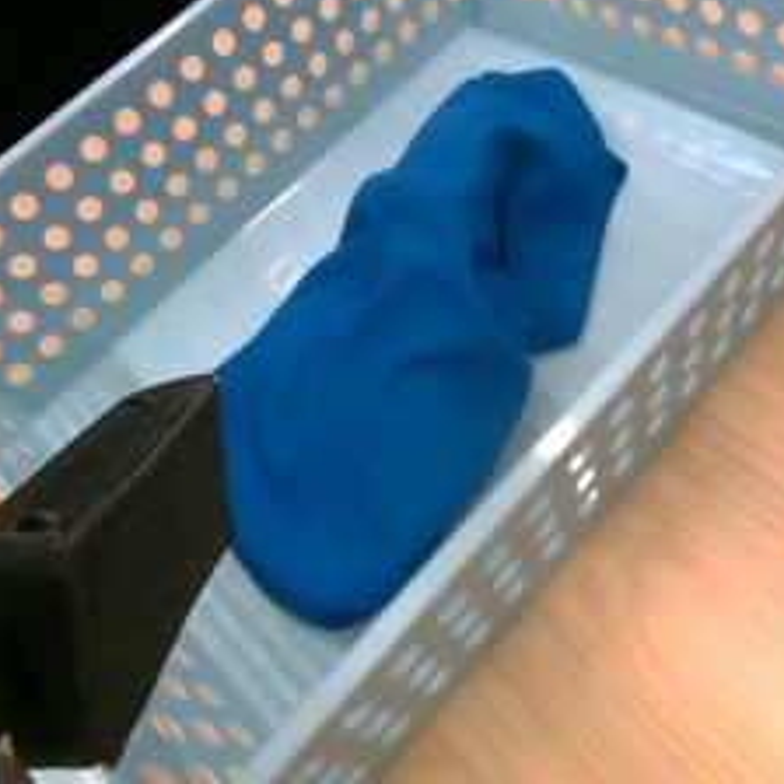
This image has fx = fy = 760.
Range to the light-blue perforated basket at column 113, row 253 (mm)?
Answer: Around 283 mm
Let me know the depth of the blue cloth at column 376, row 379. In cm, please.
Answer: Around 21.3 cm
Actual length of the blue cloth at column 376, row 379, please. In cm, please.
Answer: Around 20.0 cm
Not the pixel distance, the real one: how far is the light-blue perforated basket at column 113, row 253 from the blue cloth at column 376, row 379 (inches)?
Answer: Around 5.3 in
